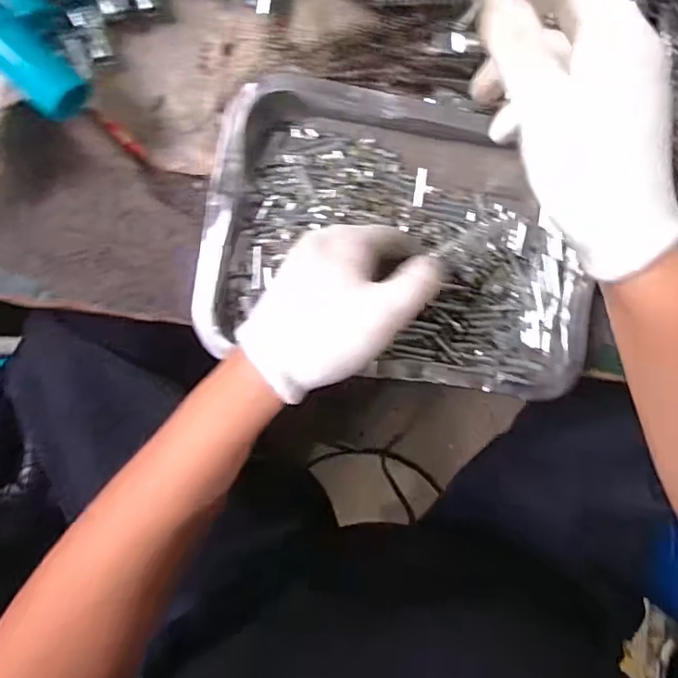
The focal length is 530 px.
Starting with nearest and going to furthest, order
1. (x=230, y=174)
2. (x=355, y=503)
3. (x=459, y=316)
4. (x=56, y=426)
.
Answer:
(x=230, y=174)
(x=459, y=316)
(x=56, y=426)
(x=355, y=503)

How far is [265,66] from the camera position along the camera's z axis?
1.175ft

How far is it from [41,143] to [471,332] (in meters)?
0.304

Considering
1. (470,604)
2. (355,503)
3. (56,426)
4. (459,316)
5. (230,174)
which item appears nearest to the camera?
(230,174)

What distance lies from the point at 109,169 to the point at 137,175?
1.7 centimetres

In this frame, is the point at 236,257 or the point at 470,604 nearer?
the point at 236,257

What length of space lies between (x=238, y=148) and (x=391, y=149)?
0.103 metres

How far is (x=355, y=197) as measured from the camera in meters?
0.357

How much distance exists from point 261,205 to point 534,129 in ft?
0.643

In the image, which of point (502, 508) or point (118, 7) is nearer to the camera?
point (118, 7)

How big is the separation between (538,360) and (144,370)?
321 millimetres

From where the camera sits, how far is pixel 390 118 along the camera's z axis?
0.331 m

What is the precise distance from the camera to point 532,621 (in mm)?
504

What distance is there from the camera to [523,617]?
1.670 feet

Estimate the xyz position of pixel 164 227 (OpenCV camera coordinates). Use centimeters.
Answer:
(-11.4, -8.0, 36.1)

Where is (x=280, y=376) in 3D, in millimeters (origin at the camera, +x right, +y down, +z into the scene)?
(-28, 14, 288)

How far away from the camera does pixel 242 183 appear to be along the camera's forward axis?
0.334 meters

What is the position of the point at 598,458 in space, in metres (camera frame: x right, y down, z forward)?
(0.251, 0.106, 0.521)

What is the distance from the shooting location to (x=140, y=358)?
1.568 ft

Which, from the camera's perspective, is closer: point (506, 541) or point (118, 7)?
point (118, 7)

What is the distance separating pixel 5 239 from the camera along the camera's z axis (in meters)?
0.353

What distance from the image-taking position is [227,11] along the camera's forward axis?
35.8 cm

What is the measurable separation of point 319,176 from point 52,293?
186 mm
